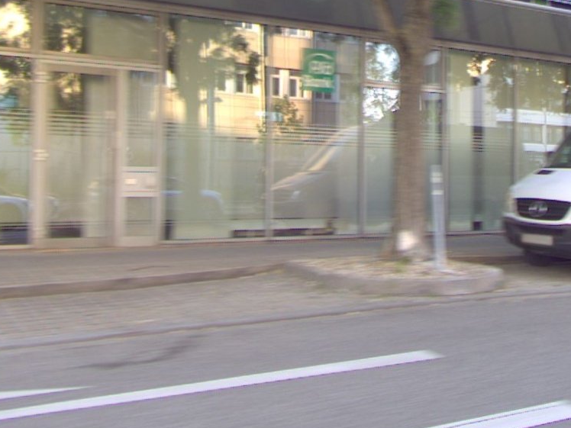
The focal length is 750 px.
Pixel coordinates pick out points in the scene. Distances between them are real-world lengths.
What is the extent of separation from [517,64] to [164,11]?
7.58 m

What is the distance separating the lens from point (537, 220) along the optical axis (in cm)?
978

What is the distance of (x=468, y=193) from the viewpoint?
14.9m

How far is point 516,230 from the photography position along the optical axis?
10183mm

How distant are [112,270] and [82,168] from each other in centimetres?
316

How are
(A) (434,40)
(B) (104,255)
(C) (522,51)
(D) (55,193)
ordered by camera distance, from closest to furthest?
(B) (104,255) → (D) (55,193) → (A) (434,40) → (C) (522,51)

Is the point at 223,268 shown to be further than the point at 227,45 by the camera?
No

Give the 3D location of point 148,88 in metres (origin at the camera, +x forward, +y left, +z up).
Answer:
(11.88, 2.15, 1.92)

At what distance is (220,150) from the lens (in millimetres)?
12347

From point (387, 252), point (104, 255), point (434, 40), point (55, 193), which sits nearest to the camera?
point (387, 252)

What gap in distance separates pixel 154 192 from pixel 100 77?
185 centimetres

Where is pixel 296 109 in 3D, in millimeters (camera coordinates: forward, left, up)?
(18992, -304, 2555)

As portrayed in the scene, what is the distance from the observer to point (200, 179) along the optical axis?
12.3 meters

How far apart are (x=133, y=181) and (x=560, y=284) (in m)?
6.32

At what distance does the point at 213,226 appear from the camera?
40.9 ft

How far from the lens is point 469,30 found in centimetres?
1375

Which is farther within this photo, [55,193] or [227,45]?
[227,45]

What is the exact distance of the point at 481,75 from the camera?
15.0 meters

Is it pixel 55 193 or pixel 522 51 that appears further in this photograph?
pixel 522 51

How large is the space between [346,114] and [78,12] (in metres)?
4.85

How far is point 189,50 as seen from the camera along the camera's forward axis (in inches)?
480

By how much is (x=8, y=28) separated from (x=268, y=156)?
186 inches

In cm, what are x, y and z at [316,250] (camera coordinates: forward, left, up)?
(1032, -43, -47)
